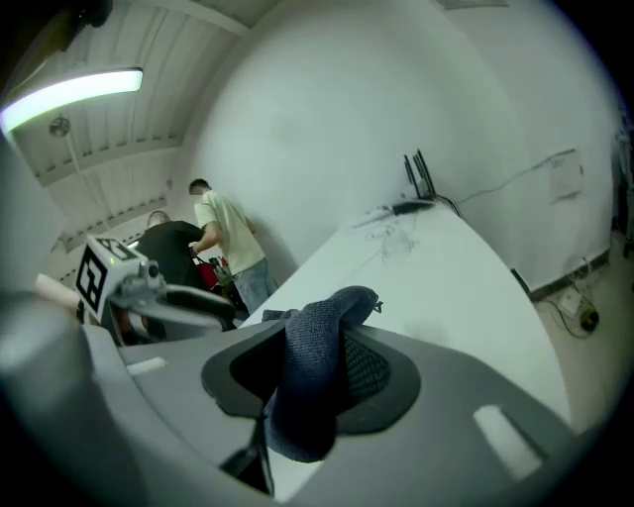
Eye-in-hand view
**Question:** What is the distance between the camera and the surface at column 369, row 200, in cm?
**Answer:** about 86.9 cm

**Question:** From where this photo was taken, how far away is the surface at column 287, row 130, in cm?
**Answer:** about 87.2 cm

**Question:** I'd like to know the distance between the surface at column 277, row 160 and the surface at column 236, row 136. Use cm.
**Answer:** about 55.5 cm

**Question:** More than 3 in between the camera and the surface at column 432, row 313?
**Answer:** yes

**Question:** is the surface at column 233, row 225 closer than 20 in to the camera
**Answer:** no

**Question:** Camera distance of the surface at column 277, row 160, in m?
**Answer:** about 1.018 m

